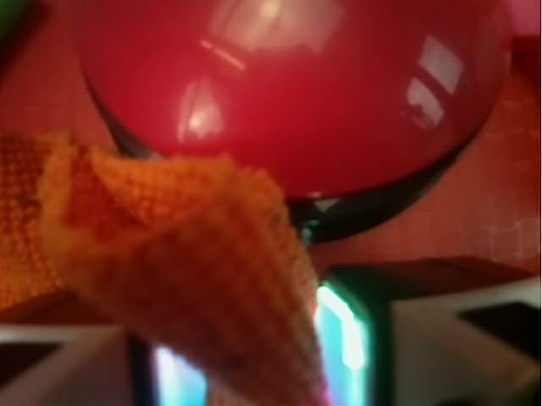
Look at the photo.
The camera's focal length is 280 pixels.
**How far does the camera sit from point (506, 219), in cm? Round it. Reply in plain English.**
Seen from the camera, point (506, 219) lies at a depth of 7 cm.

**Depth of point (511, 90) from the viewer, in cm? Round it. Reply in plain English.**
Relative to the camera, point (511, 90) sits at a depth of 7 cm.

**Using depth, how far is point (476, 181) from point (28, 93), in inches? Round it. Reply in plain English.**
The estimated distance from point (28, 93) to point (476, 181) is 5 in.

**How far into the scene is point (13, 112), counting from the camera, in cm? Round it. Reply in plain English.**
Point (13, 112) has a depth from the camera of 7 cm.

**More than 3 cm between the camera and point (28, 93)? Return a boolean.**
True

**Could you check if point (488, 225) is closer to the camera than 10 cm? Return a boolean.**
True

